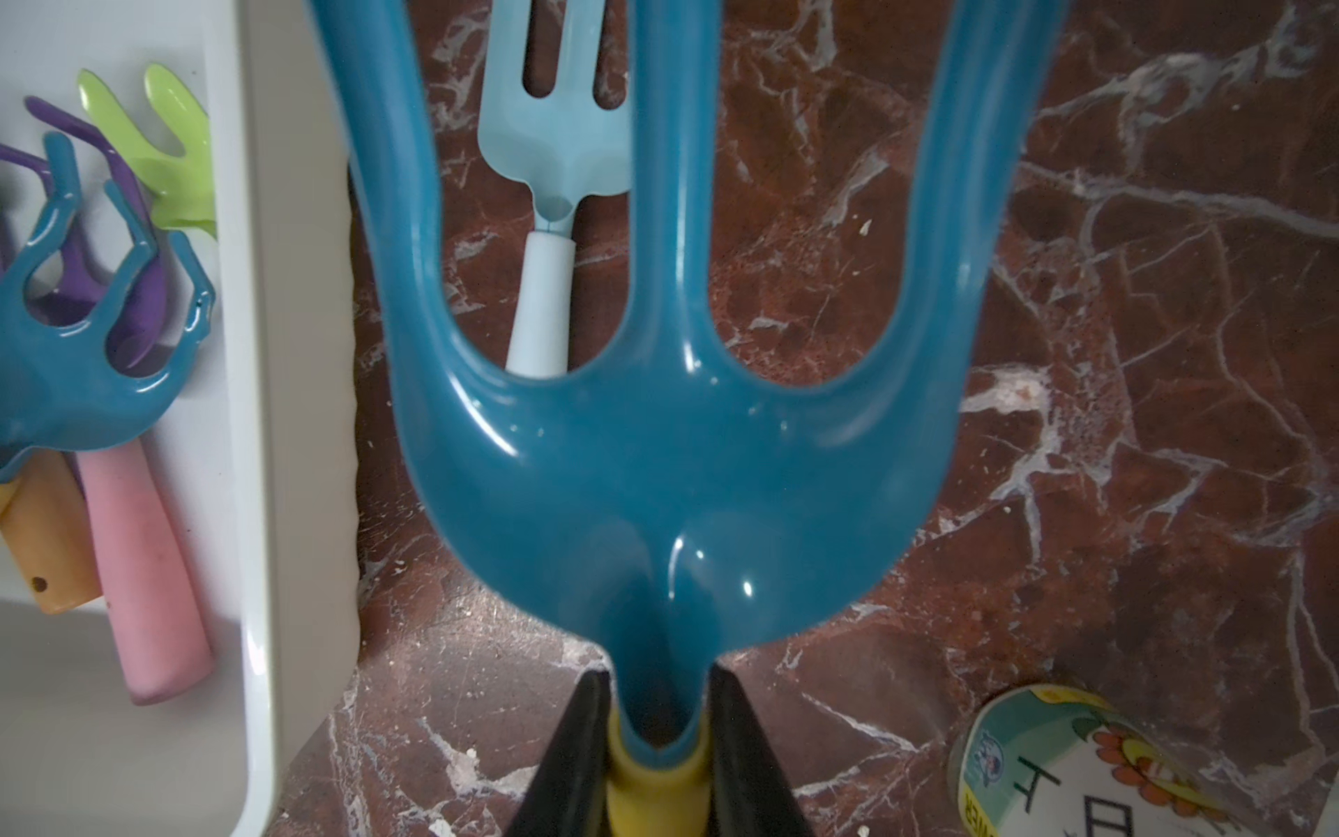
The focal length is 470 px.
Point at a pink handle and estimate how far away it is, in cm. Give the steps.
Position in the image: (164, 652)
Edge pixels: (113, 448), (175, 695)
Apparent size = sqrt((175 - 113)^2 + (695 - 448)^2) = 255 px
Physical size: about 9.6 cm
Depth = focal length * physical size / apparent size = 470 * 9.6 / 255 = 17.7 cm
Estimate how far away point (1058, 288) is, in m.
0.182
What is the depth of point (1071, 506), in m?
0.195
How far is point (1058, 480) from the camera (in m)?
0.193
